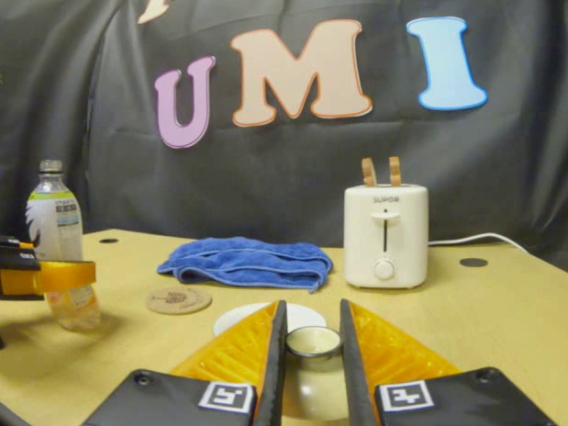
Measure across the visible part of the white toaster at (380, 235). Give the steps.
Real size ≈ 12.9 cm
Edges: (344, 235), (428, 235)
Size in the image = 428 - 344 = 84 px
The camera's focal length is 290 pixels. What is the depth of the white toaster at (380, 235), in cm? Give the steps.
Distance = focal length * real size / size in the image = 290 * 12.9 / 84 = 44.5 cm
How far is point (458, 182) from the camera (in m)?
0.67
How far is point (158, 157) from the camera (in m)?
0.97
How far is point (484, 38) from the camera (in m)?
0.63
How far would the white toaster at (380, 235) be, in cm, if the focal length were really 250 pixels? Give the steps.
Distance = focal length * real size / size in the image = 250 * 12.9 / 84 = 38.4 cm
